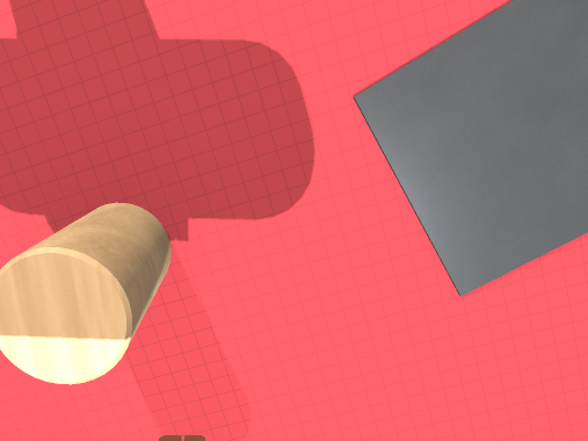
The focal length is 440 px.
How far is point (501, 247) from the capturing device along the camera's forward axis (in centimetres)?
19.7

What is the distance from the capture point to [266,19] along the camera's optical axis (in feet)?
0.552

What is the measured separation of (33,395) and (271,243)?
0.135 m

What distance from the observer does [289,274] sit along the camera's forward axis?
19.2 centimetres

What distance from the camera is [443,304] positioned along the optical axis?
0.664 ft

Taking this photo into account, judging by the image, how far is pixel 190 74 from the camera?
0.169m

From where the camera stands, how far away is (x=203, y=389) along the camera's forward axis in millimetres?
200

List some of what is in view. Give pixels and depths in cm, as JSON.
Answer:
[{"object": "tile", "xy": [525, 128], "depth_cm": 18.6}, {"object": "cylinder", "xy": [79, 294], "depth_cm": 11.4}]

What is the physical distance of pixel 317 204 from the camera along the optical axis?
0.612 feet

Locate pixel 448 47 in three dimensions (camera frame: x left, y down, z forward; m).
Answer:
(-0.056, -0.064, 0.176)

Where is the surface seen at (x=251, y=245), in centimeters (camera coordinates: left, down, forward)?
(1.9, 1.1, 18.7)

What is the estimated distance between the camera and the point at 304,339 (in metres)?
0.200
